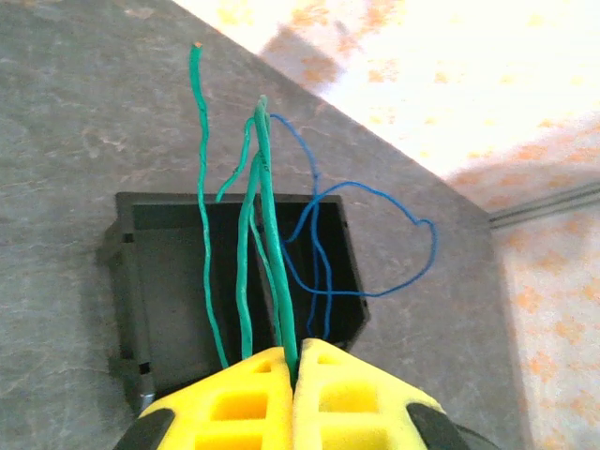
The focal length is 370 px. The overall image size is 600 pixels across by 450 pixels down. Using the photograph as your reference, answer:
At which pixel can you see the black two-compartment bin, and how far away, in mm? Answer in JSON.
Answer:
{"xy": [159, 281], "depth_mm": 340}

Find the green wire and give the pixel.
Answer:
[270,217]

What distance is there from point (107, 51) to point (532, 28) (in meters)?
0.50

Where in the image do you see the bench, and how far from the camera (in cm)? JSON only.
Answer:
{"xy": [75, 122], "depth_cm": 33.3}

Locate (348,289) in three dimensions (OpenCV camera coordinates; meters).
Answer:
(0.058, 0.069, 0.404)

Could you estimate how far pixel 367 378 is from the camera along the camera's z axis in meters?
0.07

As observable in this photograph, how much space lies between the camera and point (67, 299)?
292 mm

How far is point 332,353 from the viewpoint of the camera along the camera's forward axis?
0.08m

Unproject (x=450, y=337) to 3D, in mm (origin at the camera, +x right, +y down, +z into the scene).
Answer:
(267, 192, 633)

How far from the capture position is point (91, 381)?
28.8 centimetres

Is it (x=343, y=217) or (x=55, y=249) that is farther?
(x=343, y=217)

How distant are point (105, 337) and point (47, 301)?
5.3 cm

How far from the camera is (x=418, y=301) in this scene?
1.966 feet

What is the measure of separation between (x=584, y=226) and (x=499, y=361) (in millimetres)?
346

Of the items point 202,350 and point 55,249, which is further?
point 202,350

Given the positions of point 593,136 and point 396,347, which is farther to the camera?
point 593,136

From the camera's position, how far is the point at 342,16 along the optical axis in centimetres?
45.5

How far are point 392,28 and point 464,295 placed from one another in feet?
1.61

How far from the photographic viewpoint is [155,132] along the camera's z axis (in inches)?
15.01

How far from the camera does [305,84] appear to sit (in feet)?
1.84
